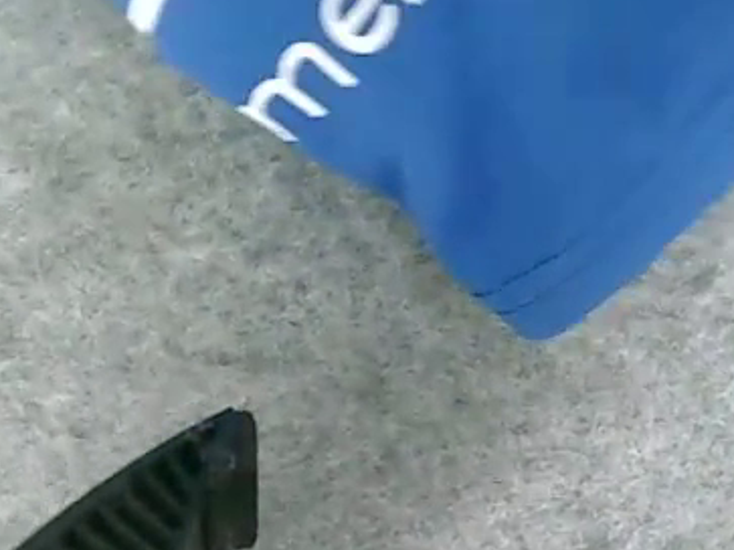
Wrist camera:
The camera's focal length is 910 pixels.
depth of the spot at pixel <650, 176>
No need to be exact.
around 180 millimeters

What is the depth value of the spot at pixel <603, 33>? No need to be exact.
around 167 millimeters

Estimate how far from the lens the spot at pixel <688, 451> is. No need to be exact.
around 238 millimeters

How far is the spot at pixel <476, 207> from me, looking through this camera? No need to be exact.
around 185 millimeters

The spot at pixel <176, 29> — depth? No need to be exact.
around 168 millimeters

